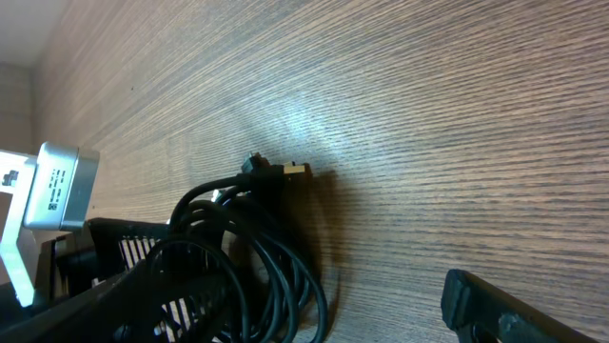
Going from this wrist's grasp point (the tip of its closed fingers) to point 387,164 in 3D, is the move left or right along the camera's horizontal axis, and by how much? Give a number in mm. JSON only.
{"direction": "right", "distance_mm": 44}

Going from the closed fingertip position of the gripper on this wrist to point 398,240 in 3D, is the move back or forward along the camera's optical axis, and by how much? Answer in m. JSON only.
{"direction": "forward", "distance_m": 0.060}

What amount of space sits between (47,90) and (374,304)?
0.746m

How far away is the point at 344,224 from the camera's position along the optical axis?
175 mm

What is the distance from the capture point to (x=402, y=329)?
0.505ft

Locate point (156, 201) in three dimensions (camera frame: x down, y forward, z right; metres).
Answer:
(0.032, 0.318, -0.150)

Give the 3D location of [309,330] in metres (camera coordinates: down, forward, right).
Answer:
(0.099, 0.191, 0.005)

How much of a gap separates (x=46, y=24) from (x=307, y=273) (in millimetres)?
692

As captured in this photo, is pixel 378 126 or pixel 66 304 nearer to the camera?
pixel 66 304

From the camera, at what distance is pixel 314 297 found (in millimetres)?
189

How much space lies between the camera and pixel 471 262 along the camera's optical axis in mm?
134

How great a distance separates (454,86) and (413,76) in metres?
0.020

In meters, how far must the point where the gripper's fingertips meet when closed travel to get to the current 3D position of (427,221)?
0.080

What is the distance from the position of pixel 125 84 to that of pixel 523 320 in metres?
0.422

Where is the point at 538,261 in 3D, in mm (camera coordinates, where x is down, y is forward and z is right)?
(35, 119, 92)

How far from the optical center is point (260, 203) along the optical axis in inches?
7.55

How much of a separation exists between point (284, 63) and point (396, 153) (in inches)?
3.89

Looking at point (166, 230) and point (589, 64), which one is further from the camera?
point (166, 230)

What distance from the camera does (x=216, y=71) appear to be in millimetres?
252

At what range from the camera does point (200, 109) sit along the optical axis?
266mm

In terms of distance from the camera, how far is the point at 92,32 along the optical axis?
1.454ft

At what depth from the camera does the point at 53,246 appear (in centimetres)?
18.8

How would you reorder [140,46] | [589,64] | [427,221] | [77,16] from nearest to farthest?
[589,64]
[427,221]
[140,46]
[77,16]

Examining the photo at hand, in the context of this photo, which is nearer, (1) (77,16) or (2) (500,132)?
(2) (500,132)

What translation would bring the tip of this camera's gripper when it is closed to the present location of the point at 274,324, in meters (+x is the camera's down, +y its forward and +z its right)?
(0.054, 0.083, -0.015)

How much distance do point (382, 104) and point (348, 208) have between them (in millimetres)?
59

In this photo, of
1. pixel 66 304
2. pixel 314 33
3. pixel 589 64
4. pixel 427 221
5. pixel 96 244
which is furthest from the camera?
pixel 96 244
